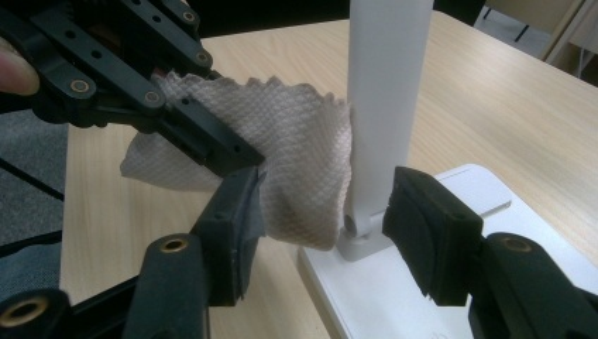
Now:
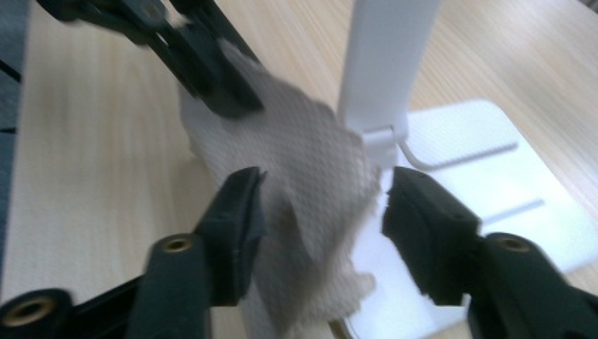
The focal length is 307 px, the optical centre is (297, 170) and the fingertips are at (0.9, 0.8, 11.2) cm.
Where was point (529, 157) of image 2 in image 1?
[524, 211]
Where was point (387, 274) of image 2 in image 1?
out of view
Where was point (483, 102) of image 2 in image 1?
[472, 165]
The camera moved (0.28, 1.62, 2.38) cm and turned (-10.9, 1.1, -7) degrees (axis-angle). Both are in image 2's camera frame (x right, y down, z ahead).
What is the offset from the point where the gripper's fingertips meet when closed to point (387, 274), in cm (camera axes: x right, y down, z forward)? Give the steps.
In image 1: out of view, so can't triangulate
Depth ≈ 15.2 cm
Right of the camera = (x − centre x) × depth / focal length = (387 − 297) × 15.2 / 307 = 4.5 cm
Down from the camera = (y − centre y) × depth / focal length = (274 − 170) × 15.2 / 307 = 5.1 cm
Offset = (right, down, depth) − fingertips = (4.5, 5.1, 15.2) − (0.9, 0.8, 11.2) = (3.6, 4.3, 4.0) cm
If I closed now, would that point be between the fingertips? no
